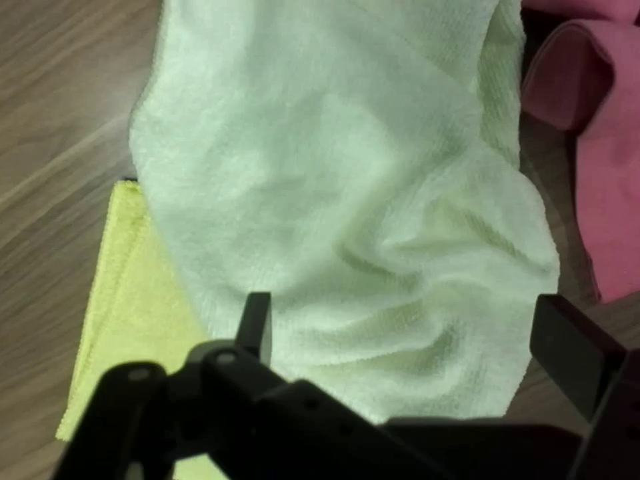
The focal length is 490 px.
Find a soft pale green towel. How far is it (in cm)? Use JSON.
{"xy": [340, 194], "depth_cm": 20.8}
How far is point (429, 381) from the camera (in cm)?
19.9
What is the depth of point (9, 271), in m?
0.270
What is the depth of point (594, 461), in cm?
7.5
